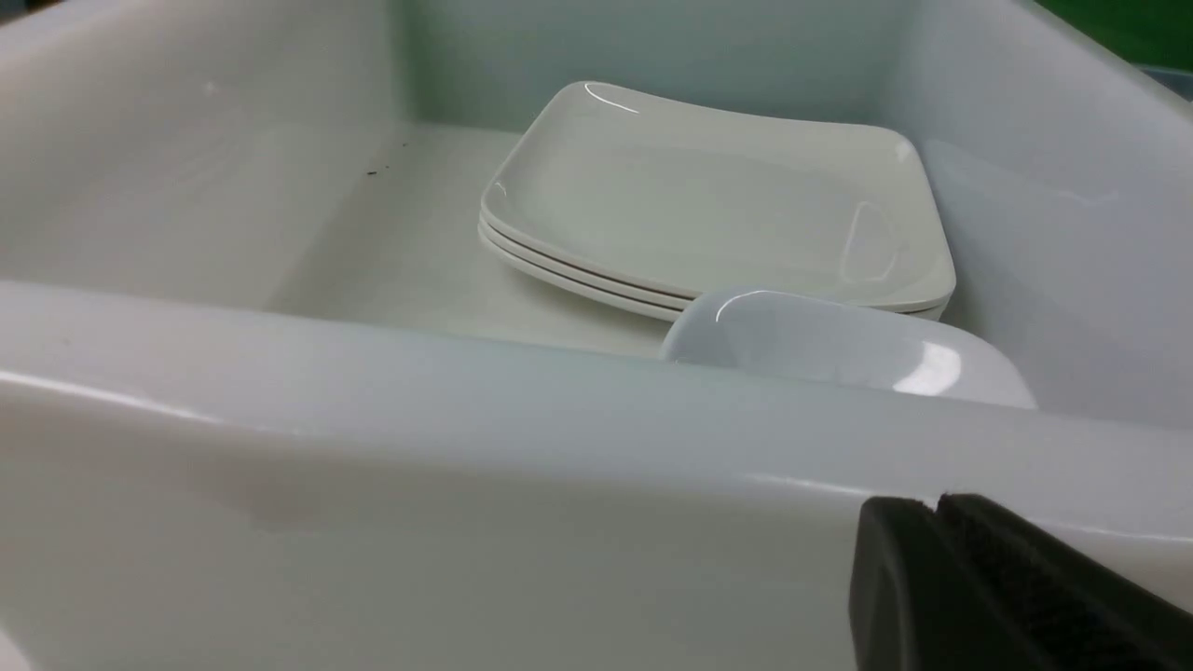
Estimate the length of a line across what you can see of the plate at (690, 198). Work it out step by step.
Actual size ≈ 23.9 cm
Edge pixels: (501, 167), (944, 238)
Size in the image = √((944 − 501)² + (238 − 167)²) = 449 px
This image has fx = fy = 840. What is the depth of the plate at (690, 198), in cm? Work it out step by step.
Distance = focal length × actual size ÷ size in the image = 840 × 23.9 ÷ 449 = 44.7 cm
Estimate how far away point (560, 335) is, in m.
0.40
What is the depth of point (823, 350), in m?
0.32
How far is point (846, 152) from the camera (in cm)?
52.6
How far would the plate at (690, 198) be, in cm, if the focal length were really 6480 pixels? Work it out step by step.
Distance = focal length × actual size ÷ size in the image = 6480 × 23.9 ÷ 449 = 344.9 cm
